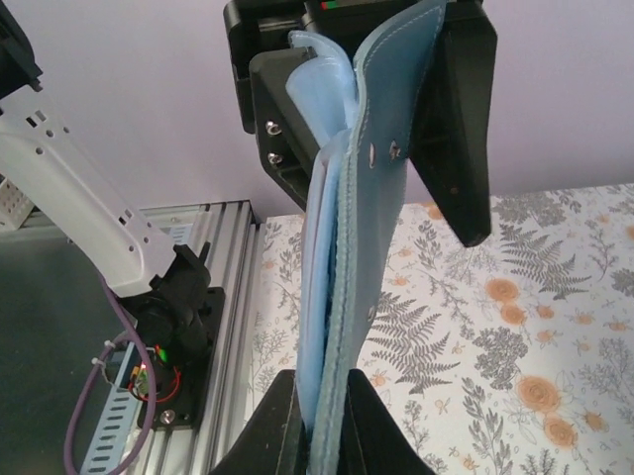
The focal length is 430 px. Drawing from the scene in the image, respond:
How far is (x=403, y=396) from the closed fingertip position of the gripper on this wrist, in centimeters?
40.2

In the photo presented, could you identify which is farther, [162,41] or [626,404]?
[162,41]

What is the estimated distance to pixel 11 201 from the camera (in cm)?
76.7

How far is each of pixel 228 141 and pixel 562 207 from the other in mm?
540

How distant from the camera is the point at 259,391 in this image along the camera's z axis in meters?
0.48

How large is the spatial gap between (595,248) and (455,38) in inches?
22.55

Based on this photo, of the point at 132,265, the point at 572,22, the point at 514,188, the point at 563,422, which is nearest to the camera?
the point at 132,265

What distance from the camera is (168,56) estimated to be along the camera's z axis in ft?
1.96

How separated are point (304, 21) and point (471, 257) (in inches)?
20.37

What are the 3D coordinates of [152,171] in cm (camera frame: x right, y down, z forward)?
(-28.1, -11.2, 72.3)

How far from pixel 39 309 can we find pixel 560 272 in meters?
0.73

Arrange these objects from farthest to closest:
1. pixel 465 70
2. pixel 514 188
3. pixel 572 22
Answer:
pixel 514 188 → pixel 572 22 → pixel 465 70

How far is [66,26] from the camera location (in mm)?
571

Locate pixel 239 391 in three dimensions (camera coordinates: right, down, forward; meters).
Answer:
(-0.090, 0.177, 0.487)

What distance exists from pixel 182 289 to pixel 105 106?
0.38m

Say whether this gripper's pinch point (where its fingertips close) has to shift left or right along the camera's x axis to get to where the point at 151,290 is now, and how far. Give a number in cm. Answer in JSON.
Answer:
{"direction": "left", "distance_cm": 16.2}

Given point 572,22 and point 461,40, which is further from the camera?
point 572,22

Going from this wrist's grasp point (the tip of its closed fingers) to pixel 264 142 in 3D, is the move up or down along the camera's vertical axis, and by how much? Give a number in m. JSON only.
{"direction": "up", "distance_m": 0.075}

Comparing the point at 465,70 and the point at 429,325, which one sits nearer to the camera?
the point at 465,70

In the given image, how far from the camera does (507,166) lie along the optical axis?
71.6 cm

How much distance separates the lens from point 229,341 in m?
0.54

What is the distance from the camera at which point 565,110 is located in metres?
0.65

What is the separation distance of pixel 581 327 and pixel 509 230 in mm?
184

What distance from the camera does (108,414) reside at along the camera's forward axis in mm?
479

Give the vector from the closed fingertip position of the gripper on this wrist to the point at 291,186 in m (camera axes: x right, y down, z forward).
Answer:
(-0.013, -0.056, 0.081)

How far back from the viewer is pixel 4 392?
0.51 meters

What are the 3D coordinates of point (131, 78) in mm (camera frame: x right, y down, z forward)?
(-271, -231, 618)
